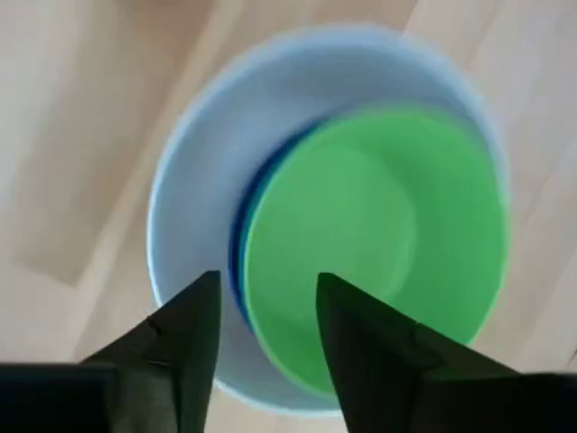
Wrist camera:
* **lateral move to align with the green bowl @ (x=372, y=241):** 6 centimetres to the right
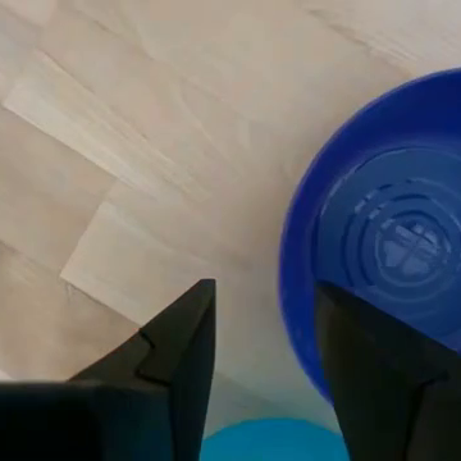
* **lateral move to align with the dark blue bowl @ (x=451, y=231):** 8 centimetres to the right
